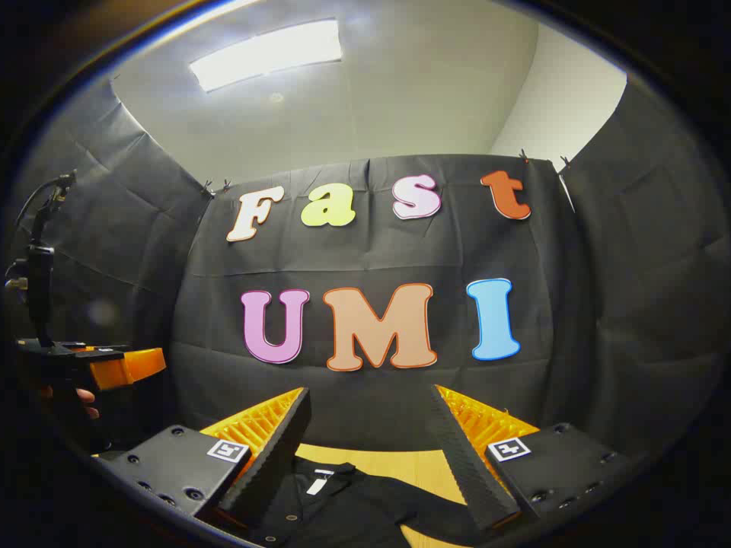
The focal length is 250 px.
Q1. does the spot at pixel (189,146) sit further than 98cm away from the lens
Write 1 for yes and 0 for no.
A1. 1

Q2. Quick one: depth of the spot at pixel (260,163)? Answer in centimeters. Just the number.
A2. 230.3

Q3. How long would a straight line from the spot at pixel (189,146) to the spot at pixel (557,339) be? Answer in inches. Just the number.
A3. 129.9

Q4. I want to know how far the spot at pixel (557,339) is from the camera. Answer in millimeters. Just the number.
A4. 628

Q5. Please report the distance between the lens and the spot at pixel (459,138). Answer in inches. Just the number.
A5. 74.9

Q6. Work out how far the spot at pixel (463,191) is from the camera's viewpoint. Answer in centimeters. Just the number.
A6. 91.1

